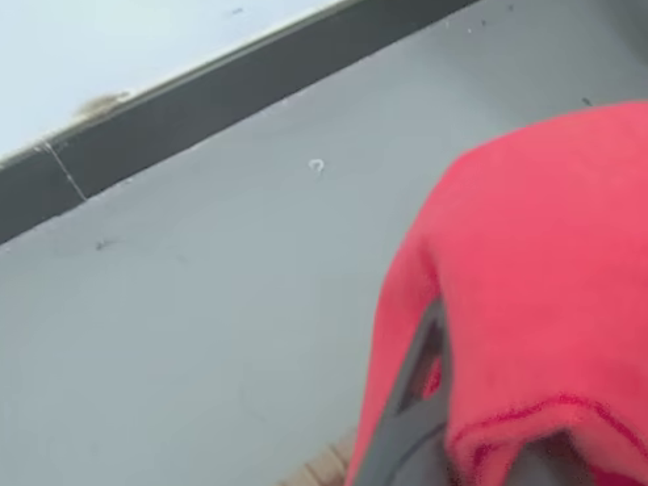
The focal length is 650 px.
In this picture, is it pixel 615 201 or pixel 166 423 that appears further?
pixel 166 423

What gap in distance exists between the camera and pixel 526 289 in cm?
7.5

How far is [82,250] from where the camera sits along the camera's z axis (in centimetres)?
39.3

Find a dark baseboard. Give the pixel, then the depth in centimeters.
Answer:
(167,125), 40.8 centimeters

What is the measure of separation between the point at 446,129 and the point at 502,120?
0.125ft

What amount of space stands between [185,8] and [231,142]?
8.8 cm

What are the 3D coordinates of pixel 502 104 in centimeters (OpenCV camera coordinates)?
(11.8, -9.2, 41.2)

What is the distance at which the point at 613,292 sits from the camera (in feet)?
0.236

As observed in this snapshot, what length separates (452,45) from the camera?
450mm

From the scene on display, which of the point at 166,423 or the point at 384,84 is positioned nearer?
the point at 166,423

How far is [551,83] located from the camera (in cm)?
41.8

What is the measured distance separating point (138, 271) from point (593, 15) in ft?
1.181

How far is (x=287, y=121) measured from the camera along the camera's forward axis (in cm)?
42.8

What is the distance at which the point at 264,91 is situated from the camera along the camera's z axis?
428 millimetres

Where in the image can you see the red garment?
[617, 294]

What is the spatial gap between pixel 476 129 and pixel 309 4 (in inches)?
5.08

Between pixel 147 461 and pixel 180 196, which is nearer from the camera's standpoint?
pixel 147 461

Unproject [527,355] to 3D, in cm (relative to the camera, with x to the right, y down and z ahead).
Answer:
(2.3, 1.3, 6.9)

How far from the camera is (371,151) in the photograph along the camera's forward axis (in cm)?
40.5
